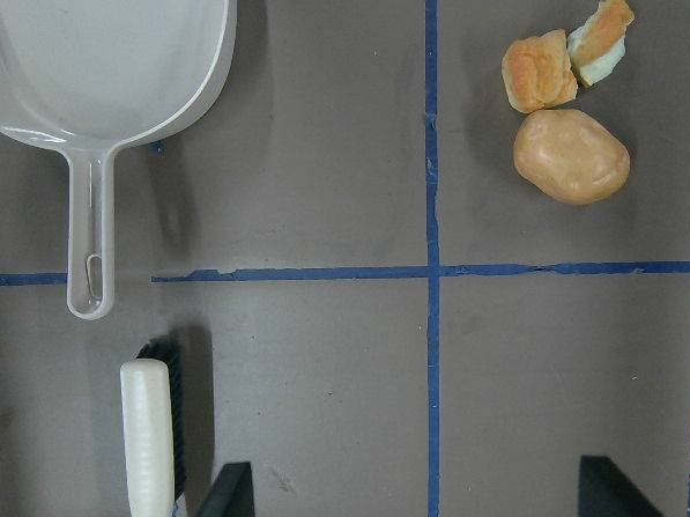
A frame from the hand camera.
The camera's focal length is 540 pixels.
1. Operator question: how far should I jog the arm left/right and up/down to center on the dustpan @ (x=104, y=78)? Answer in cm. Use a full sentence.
For the TCP to aim directly at the dustpan @ (x=104, y=78), the required in-plane correction is 24.2 centimetres left and 19.4 centimetres up.
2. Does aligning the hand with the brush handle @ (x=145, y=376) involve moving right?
No
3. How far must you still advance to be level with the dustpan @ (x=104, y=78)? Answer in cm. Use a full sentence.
Along where the gripper points, the separation between its tips and the dustpan @ (x=104, y=78) is 32.1 centimetres.
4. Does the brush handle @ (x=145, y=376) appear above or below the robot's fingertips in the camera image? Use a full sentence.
The brush handle @ (x=145, y=376) appears above the robot's fingertips in the camera image.
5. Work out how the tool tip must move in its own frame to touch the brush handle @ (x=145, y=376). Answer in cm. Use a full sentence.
The fingertips will meet the brush handle @ (x=145, y=376) after a gripper-frame move of 19.5 centimetres left, 5.1 centimetres down and 26.6 centimetres forward.
